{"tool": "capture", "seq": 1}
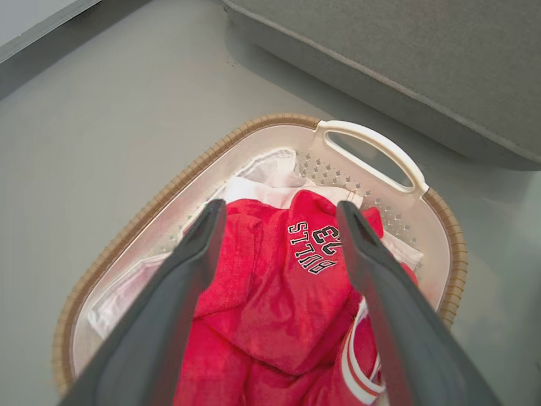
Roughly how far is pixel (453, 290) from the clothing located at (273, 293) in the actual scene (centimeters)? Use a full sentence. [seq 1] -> A string stretched from pixel (453, 290) to the clothing located at (273, 293) would measure 14.6 centimetres.
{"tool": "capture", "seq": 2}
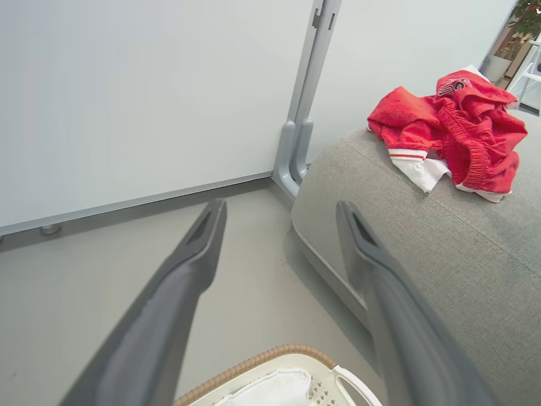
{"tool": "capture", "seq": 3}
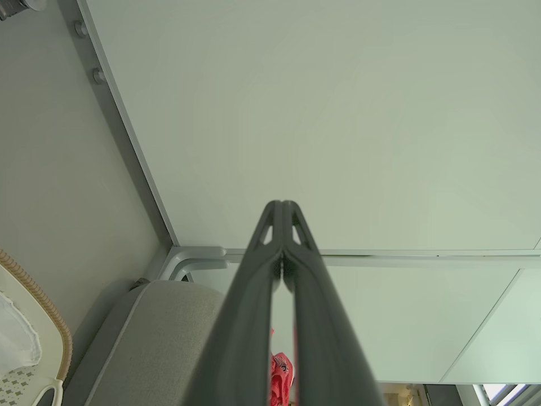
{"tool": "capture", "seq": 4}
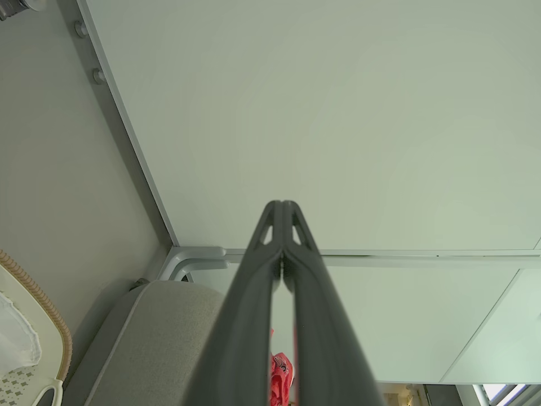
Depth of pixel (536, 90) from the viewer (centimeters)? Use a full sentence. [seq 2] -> Pixel (536, 90) sits 258.5 centimetres from the camera.
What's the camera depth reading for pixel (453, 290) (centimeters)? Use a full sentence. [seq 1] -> From where the picture was taken, pixel (453, 290) is about 19.6 centimetres away.
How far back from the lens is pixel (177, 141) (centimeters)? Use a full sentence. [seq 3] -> In camera coordinates, pixel (177, 141) has a depth of 75.3 centimetres.
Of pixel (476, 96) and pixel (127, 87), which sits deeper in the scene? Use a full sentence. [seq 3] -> Ranking pixel (476, 96) and pixel (127, 87) by depth, the farther comes out as pixel (127, 87).
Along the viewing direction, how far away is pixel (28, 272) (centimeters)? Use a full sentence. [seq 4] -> The picture puts pixel (28, 272) at a depth of 52.3 centimetres.
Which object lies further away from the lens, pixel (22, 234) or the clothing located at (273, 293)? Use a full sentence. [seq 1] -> Seen from the camera, of pixel (22, 234) and the clothing located at (273, 293) the further one is pixel (22, 234).
